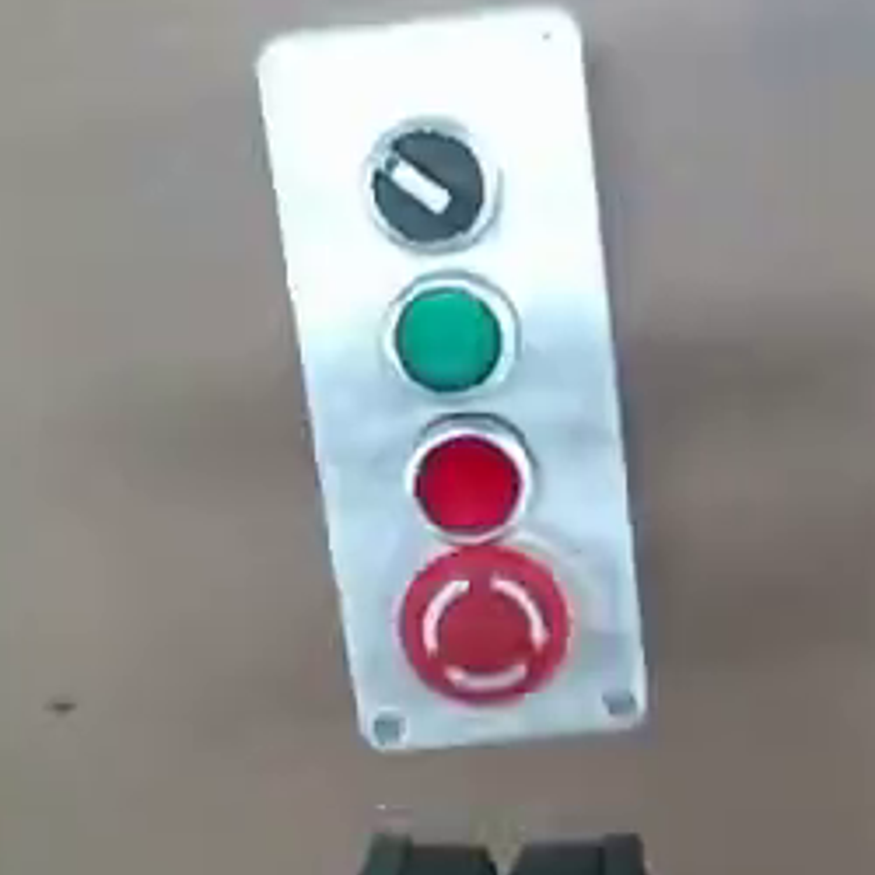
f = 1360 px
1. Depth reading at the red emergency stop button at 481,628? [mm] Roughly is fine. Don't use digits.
Three hundred seven millimetres.
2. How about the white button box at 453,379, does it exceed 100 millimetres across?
No.
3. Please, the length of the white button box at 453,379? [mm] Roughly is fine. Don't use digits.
One hundred sixty-five millimetres.
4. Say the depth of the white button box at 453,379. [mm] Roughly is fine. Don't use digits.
Three hundred one millimetres.
